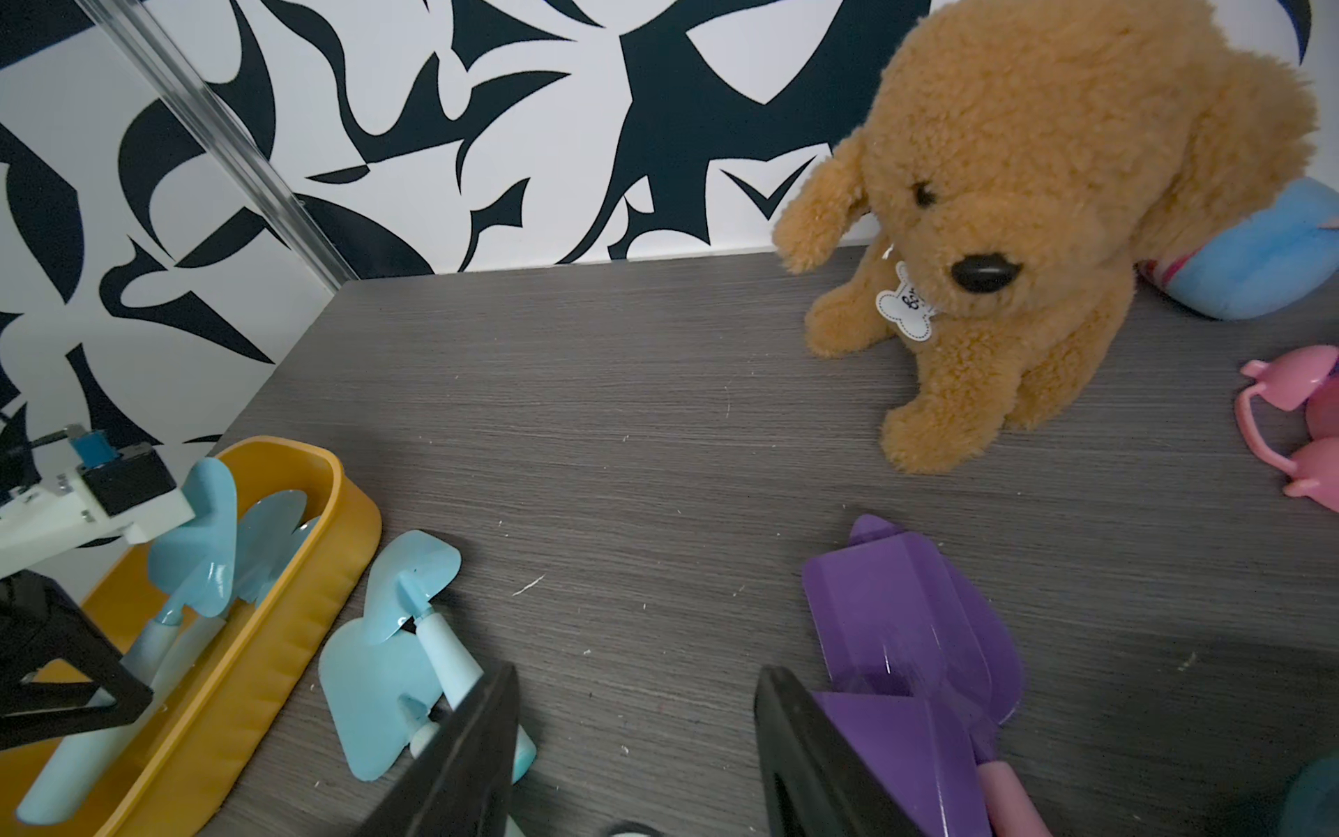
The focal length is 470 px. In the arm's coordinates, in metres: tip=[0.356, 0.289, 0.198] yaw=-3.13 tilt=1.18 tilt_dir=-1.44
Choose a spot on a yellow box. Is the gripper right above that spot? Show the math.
Yellow box: at (169, 780)
Going straight down, the gripper lands at: (754, 782)
Offset right in the picture ≈ -0.303 m
Offset up in the picture ≈ 0.001 m
Picture right, in the arm's axes = (cos(yaw), sin(yaw)) = (cos(-3.13), sin(-3.13)) = (-1.000, -0.012)
Picture up, in the arm's axes = (-sin(yaw), cos(yaw)) = (0.012, -1.000)
Move = offset right · picture right + offset up · picture up = -0.303 · (-1.000, -0.012) + 0.001 · (0.012, -1.000) = (0.303, 0.003) m
Goal = tip + move = (0.356, 0.289) + (0.303, 0.003) = (0.659, 0.292) m
Distance to move = √(0.303² + 0.003²) = 0.303 m
Lined up (within 0.02 m)? 0.303 ≥ 0.02, so no
